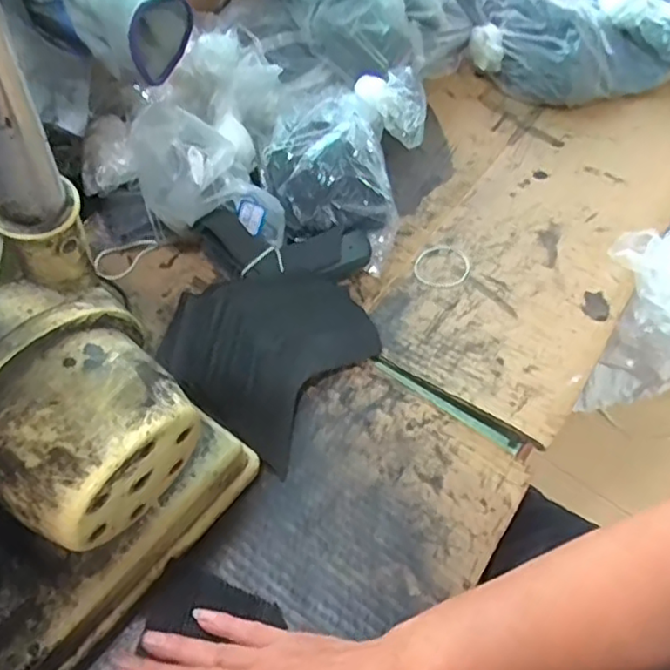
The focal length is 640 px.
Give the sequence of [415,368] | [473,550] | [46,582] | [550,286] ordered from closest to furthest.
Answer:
[46,582], [473,550], [415,368], [550,286]

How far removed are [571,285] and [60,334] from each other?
47.3cm

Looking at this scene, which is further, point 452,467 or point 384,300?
point 384,300

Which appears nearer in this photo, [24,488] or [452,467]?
[24,488]

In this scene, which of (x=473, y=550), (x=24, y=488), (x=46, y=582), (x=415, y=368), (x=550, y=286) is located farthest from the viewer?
(x=550, y=286)

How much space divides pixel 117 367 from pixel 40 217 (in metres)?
0.078

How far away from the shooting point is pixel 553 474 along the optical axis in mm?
1340

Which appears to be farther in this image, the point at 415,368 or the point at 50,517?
the point at 415,368

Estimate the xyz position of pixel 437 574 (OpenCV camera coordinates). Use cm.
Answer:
(7.5, 17.4, 46.5)

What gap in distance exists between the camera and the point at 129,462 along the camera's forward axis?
0.989 feet

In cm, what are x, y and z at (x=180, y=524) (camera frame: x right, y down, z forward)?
(-10.2, 12.6, 42.4)

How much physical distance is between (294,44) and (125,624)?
0.584 meters

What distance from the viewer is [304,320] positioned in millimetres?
551

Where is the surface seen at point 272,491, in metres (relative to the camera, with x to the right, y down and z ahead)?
(-0.048, 0.119, 0.487)

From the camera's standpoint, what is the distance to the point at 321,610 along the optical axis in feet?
1.462

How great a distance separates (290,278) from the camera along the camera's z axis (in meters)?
0.560

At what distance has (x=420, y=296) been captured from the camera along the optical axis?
60.0cm

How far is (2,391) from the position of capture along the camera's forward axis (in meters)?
0.295

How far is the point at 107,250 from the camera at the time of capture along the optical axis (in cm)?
59.0

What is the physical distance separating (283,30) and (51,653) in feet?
1.955

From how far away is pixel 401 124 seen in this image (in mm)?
641

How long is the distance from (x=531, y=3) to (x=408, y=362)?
493 millimetres

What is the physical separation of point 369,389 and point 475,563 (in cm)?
16.0
